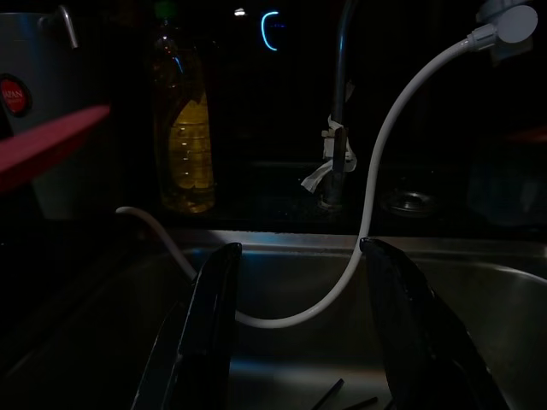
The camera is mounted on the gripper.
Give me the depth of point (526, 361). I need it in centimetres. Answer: 38.3 centimetres.
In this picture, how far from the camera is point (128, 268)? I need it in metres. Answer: Depth: 0.410 metres.
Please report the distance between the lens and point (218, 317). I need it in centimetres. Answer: It's 7.2 centimetres away.
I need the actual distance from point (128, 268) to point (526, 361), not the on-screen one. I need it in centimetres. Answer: Roughly 47.1 centimetres in a straight line.
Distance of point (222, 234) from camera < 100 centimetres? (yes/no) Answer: yes
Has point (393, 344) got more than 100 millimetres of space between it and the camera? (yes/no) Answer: no
